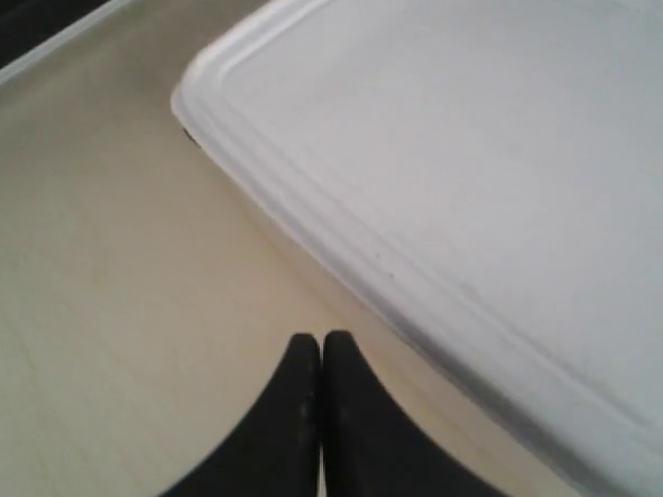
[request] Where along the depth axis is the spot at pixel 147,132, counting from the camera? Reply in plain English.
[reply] That's 26.2 centimeters.
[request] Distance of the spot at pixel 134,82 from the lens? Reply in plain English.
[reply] Around 28.5 centimeters.
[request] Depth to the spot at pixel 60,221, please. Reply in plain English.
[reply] It's roughly 23.8 centimeters from the lens.
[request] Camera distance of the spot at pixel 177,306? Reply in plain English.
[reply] It's roughly 20.7 centimeters from the lens.
